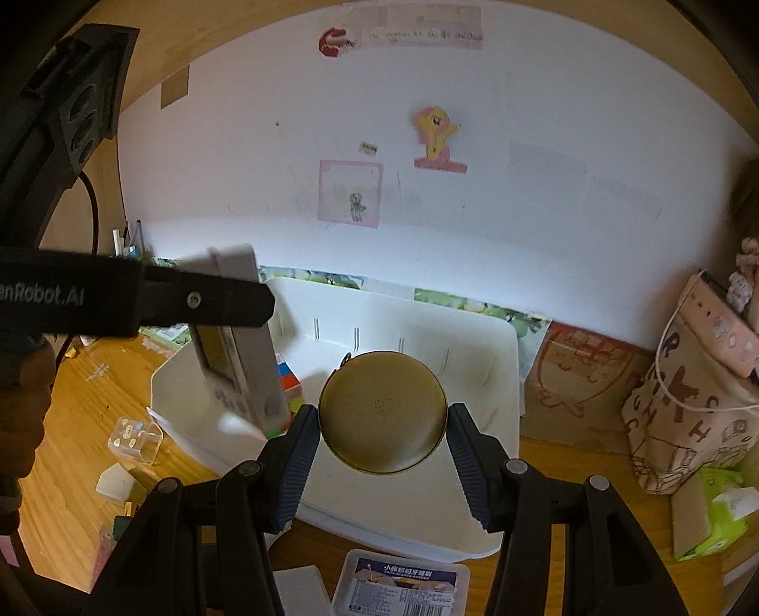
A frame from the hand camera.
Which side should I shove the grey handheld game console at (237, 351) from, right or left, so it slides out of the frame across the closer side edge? right
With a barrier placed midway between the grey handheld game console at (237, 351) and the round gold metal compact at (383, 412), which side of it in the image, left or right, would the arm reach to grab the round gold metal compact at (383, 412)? right
